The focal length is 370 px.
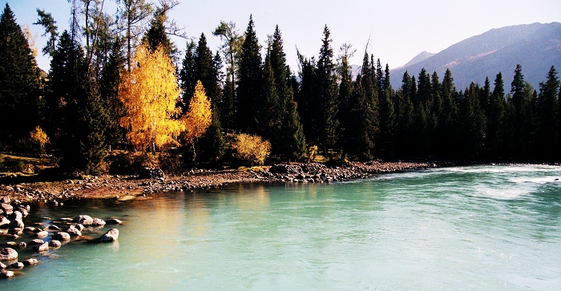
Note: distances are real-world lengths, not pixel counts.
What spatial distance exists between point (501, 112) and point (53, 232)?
67.8 meters

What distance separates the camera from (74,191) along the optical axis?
83.4ft

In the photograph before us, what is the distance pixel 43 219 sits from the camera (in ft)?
57.0

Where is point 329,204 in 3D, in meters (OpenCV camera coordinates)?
(2.95, 3.55, 21.89)

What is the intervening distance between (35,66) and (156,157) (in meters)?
28.1

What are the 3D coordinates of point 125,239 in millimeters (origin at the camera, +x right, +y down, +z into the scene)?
(-6109, 3694, 14414)

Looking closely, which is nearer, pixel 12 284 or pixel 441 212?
pixel 12 284

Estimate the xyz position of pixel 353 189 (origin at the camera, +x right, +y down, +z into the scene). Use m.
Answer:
(5.61, 3.41, 28.30)

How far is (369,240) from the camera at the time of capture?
14.2 m

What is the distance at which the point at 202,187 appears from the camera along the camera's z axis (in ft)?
96.4

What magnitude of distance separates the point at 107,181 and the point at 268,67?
85.4ft

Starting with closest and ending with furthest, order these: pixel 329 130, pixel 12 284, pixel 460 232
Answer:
pixel 12 284, pixel 460 232, pixel 329 130

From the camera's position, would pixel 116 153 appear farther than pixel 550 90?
No

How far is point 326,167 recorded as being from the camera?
44.6 meters

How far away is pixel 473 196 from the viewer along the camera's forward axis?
79.7 feet

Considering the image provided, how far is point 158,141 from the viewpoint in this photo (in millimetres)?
34688

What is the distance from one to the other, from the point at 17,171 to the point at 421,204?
30.3 m

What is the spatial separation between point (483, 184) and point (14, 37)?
170ft

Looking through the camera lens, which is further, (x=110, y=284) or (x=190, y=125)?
(x=190, y=125)

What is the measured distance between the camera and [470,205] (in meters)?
20.9

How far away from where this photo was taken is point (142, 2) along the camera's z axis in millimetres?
39125

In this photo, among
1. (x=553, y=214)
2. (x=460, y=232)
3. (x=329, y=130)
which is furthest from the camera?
(x=329, y=130)

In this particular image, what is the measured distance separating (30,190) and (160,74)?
1565cm
